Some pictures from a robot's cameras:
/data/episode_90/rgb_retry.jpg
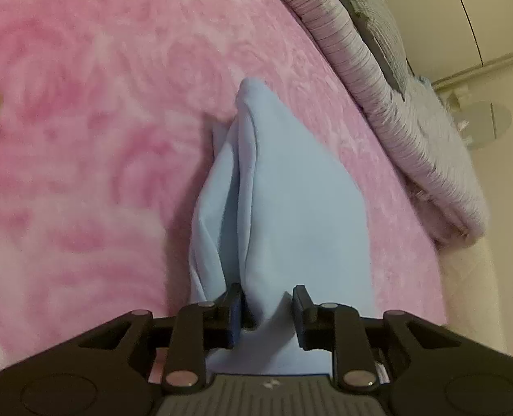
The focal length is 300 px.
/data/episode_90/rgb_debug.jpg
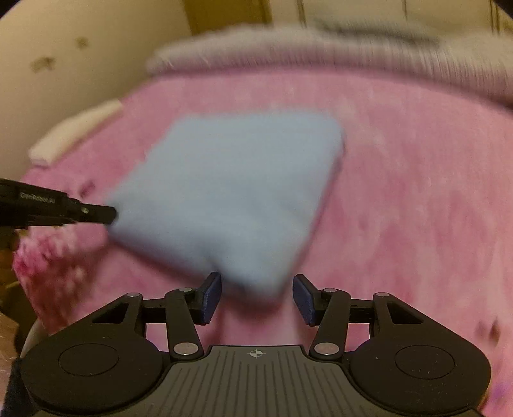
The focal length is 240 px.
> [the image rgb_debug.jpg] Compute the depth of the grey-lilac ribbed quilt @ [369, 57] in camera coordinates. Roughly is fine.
approx. 51 centimetres
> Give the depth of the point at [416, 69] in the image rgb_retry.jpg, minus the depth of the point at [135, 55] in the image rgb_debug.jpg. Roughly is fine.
54 centimetres
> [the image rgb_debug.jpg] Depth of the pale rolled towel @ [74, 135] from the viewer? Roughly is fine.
approx. 52 centimetres
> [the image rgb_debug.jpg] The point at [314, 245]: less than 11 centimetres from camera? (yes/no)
no
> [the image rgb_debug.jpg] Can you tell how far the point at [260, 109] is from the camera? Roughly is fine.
approx. 41 centimetres
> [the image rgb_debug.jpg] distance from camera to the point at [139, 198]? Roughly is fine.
approx. 22 centimetres
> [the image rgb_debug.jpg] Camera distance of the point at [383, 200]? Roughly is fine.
approx. 20 centimetres
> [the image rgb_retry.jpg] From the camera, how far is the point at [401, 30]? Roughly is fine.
approx. 172 centimetres
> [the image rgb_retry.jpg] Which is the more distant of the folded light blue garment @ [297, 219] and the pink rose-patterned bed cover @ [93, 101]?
the folded light blue garment
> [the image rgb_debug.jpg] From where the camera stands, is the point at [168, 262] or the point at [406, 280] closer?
the point at [406, 280]
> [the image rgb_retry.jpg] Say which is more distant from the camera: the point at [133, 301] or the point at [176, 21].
the point at [176, 21]
